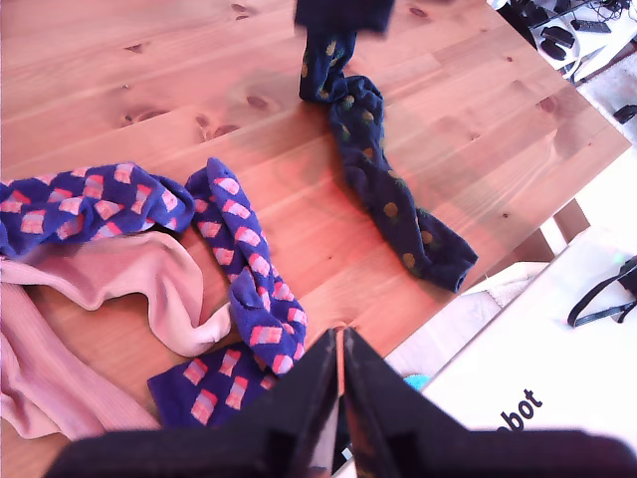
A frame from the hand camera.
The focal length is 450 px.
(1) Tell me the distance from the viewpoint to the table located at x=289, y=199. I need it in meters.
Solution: It's roughly 0.450 meters from the lens.
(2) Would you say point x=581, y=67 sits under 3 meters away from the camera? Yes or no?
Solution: Yes
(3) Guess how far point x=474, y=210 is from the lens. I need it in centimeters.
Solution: About 51.6 centimeters.
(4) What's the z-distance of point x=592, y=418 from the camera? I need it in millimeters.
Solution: Its depth is about 411 millimeters.
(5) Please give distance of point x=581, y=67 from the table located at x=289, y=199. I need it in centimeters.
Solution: Roughly 162.7 centimeters in a straight line.
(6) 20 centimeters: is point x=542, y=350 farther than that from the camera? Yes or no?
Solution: Yes
